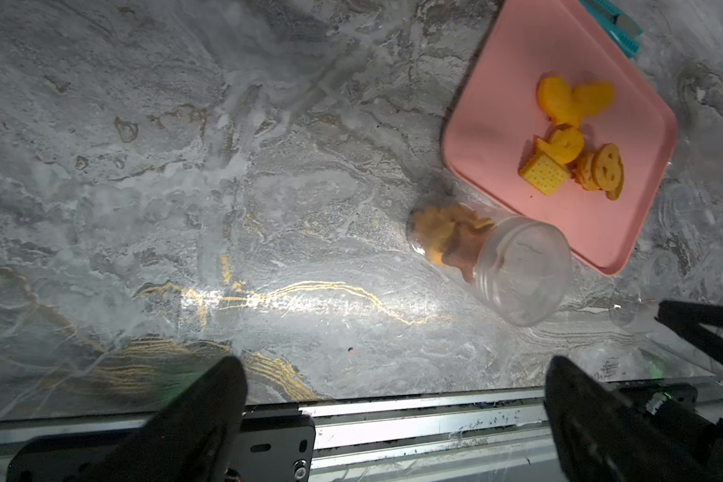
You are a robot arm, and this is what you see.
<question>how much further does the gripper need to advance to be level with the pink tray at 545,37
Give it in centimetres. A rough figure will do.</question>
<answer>approximately 31 centimetres</answer>
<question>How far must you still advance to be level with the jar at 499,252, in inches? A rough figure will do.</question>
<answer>approximately 4 inches</answer>
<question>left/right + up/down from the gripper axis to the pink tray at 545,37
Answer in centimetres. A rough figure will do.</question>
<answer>right 16 centimetres, up 8 centimetres</answer>
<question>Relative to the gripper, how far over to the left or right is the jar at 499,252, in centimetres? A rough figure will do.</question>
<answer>right 6 centimetres</answer>
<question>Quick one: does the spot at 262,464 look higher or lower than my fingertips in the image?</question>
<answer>lower</answer>
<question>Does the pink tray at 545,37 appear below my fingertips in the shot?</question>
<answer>no</answer>
